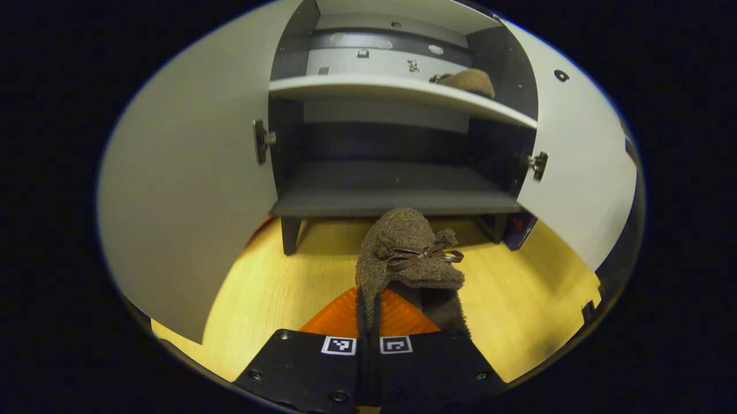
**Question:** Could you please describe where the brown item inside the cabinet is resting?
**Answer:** It is resting on the upper shelf of the cabinet, towards the right side.

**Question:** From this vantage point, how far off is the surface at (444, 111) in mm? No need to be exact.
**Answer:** 399 millimetres

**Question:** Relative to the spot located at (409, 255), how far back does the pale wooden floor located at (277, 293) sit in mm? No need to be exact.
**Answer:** 107 millimetres

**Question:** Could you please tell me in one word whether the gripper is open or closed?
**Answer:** Closed

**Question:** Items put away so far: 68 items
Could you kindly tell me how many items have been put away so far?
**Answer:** So far, 68 items have been put away.

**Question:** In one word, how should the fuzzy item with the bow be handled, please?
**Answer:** Gently

